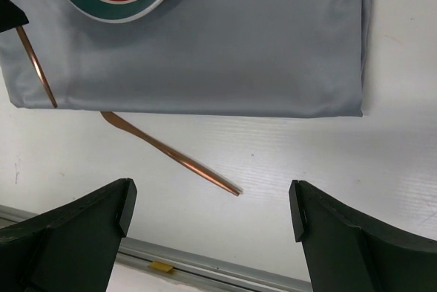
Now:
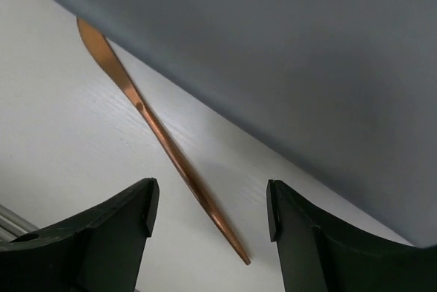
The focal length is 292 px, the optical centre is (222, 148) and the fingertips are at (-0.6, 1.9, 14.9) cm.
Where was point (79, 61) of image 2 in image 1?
[109, 130]
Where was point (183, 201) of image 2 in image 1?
[184, 174]
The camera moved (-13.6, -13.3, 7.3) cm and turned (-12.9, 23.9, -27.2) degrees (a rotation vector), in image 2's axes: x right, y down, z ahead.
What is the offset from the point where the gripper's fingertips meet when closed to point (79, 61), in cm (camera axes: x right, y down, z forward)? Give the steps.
Match in image 1: (109, 130)
Lens distortion: small
Without the rotation = (109, 130) rotated by (12.9, -23.9, 27.2) degrees = (-30, -60)
Disparity in y = -60 - 61 = -121 px
Pixels from centre = -60 - 148 = -208 px
Depth = (focal length * move down - pixels from centre * move ahead) / disparity = (292 * (-13.3) - (-208) * 7.3) / (-121) = (-3883.6 - (-1518.4)) / (-121) = -2365.2 / (-121) = 19.5 cm
Right of the camera = (x - centre x) * depth / focal length = (79 - 222) * 19.5 / 292 = -9.5 cm
Down from the camera = (y - centre y) * depth / focal length = (61 - 148) * 19.5 / 292 = -5.8 cm
From the fingertips = (right, down, depth) - fingertips = (-9.5, -5.8, 19.5) - (-0.6, 1.9, 14.9) = (-8.9, -7.7, 4.6) cm
Between the fingers? no
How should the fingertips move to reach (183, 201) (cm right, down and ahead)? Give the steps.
Match in image 1: (184, 174)
Lens distortion: small
Without the rotation = (184, 174) rotated by (12.9, -23.9, 27.2) degrees = (55, 52)
Disparity in y = 52 - 201 = -149 px
Pixels from centre = 52 - 148 = -96 px
Depth = (focal length * move down - pixels from centre * move ahead) / disparity = (292 * (-13.3) - (-96) * 7.3) / (-149) = (-3883.6 - (-700.8)) / (-149) = -3182.8 / (-149) = 21.4 cm
Right of the camera = (x - centre x) * depth / focal length = (183 - 222) * 21.4 / 292 = -2.9 cm
Down from the camera = (y - centre y) * depth / focal length = (201 - 148) * 21.4 / 292 = 3.9 cm
From the fingertips = (right, down, depth) - fingertips = (-2.9, 3.9, 21.4) - (-0.6, 1.9, 14.9) = (-2.3, 2.0, 6.5) cm
Between the fingers? no
